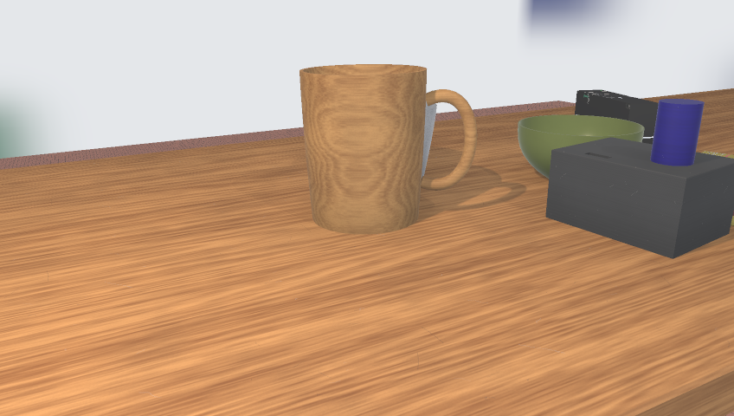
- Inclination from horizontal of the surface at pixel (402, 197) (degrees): 87
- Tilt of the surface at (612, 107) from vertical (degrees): 0
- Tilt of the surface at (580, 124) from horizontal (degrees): 85
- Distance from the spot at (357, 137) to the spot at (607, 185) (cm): 18.4
